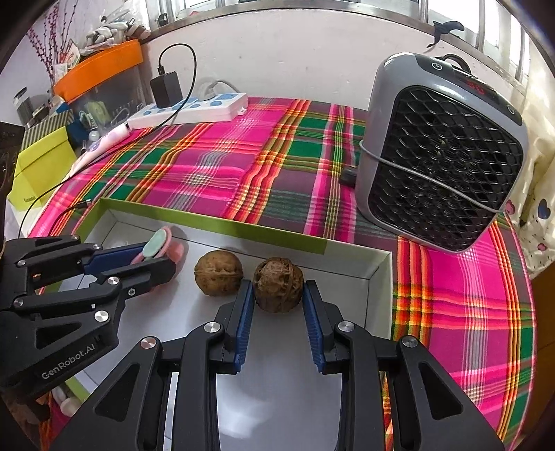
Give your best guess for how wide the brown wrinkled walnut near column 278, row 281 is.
Approx. 2.6 centimeters.
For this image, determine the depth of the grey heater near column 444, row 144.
Approx. 8.2 centimeters.
